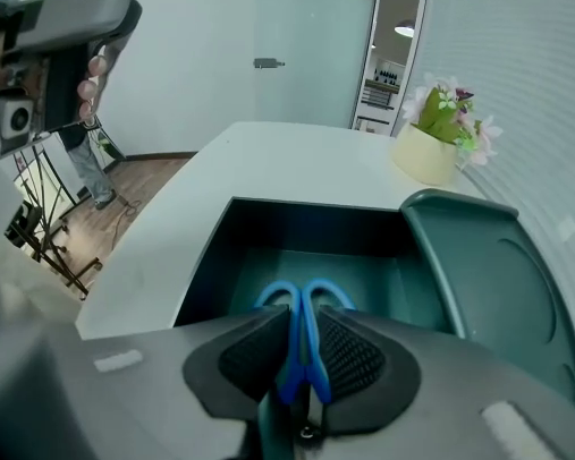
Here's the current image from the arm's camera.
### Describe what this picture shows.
A gripper holds a pair of blue-handled scissors over an open dark green box on a white table, with a pot of flowers behind it.

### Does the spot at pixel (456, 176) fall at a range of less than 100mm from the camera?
No.

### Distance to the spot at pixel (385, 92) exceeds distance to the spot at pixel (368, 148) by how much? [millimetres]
Roughly 953mm.

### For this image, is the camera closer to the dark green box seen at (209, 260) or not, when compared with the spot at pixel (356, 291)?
Yes.

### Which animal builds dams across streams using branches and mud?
The beaver

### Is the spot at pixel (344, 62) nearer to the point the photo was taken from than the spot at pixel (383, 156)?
No.

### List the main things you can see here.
There are blue-handled scissors, a gripper, an open green box with its lid, a white table, a pot of flowers, and part of a person in the background.

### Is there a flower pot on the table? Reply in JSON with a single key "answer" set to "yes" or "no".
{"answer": "yes"}

